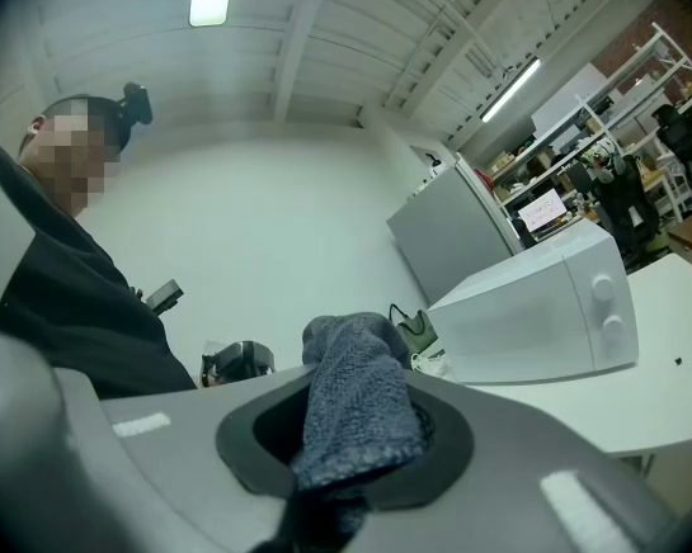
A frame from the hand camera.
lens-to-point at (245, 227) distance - 935 mm
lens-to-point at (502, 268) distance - 458 mm
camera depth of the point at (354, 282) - 1046 mm
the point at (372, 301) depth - 1041 mm
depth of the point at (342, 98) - 1467 mm
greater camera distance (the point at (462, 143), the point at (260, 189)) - the point at (462, 143)
